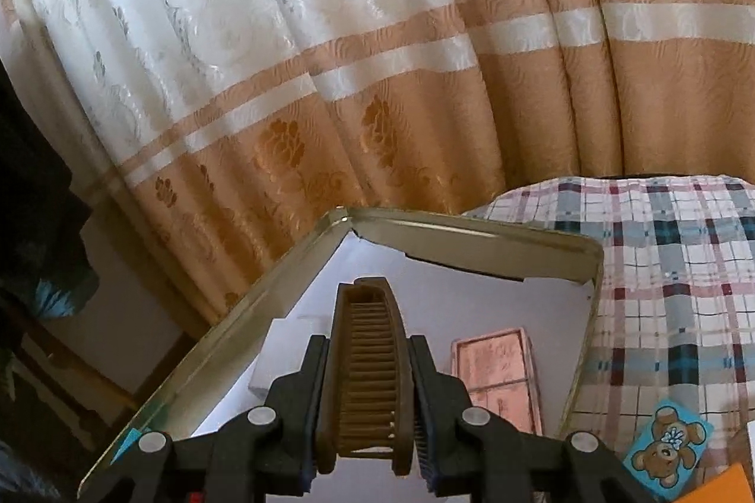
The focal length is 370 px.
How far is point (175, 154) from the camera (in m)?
0.682
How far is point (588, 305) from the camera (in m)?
0.179
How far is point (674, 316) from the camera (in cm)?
15.5
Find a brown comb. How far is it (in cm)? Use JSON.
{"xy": [365, 420], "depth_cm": 8.6}
